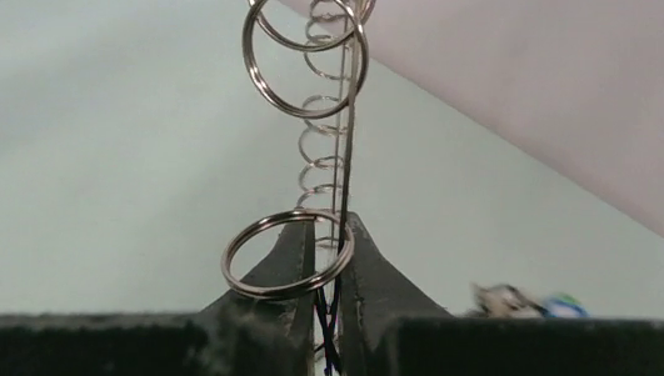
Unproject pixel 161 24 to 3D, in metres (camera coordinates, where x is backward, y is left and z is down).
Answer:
(-0.698, 0.225, -0.217)

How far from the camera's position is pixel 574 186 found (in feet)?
2.166

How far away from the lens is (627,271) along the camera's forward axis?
0.602 meters

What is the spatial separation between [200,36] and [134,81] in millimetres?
114

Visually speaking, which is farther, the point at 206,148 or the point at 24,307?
the point at 206,148

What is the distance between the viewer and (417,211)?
1.961 feet

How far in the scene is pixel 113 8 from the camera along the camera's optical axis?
2.298 ft

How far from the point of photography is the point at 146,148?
1.916 ft

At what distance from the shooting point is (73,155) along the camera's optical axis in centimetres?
56.2

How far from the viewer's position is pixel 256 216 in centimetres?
56.0

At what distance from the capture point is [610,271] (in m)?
0.598

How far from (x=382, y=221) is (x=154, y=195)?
236mm

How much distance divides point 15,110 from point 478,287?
531mm

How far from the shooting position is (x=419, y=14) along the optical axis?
65.2cm

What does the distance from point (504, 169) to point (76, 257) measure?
481 millimetres

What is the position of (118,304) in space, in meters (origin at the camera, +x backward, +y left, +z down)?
(-0.484, 0.191, 0.103)

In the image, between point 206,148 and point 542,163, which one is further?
point 542,163

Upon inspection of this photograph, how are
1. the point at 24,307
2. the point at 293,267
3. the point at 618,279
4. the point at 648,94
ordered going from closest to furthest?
the point at 293,267, the point at 24,307, the point at 648,94, the point at 618,279

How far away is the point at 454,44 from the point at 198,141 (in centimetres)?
32.8

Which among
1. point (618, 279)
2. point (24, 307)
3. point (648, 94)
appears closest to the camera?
point (24, 307)

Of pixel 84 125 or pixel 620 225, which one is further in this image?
pixel 620 225

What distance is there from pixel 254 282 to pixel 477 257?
0.516 meters

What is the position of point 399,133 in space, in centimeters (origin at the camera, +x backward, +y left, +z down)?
(-66.1, -8.3, -6.8)
